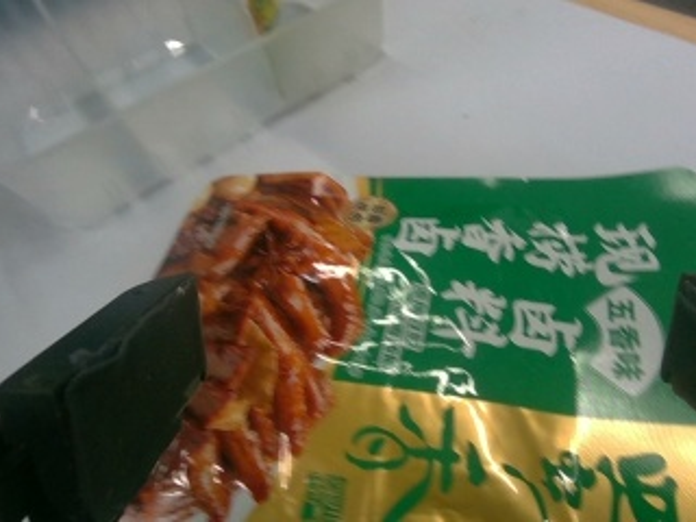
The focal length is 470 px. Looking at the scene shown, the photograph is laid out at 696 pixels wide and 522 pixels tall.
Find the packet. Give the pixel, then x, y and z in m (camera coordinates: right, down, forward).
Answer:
[496,327], at (0.054, 0.024, 0.166)

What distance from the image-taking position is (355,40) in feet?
0.893

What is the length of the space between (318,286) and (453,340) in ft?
0.188

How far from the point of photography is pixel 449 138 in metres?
0.244

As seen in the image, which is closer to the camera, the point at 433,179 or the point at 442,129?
the point at 433,179

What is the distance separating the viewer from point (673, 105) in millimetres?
229

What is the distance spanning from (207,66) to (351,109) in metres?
0.081

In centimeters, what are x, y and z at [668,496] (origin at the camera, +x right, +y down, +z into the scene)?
(9.2, 6.8, 12.7)

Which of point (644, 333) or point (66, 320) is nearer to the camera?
point (644, 333)

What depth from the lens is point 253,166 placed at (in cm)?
25.9

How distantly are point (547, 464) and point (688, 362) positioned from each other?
79 millimetres

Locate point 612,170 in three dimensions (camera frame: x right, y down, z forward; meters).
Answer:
(0.124, -0.043, 0.211)

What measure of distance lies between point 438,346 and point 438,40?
8.65 inches

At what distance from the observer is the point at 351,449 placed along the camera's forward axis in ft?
0.505

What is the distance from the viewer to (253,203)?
0.230m

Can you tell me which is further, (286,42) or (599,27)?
(599,27)

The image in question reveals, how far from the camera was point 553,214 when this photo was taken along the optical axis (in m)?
0.192

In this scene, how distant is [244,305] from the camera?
192 millimetres
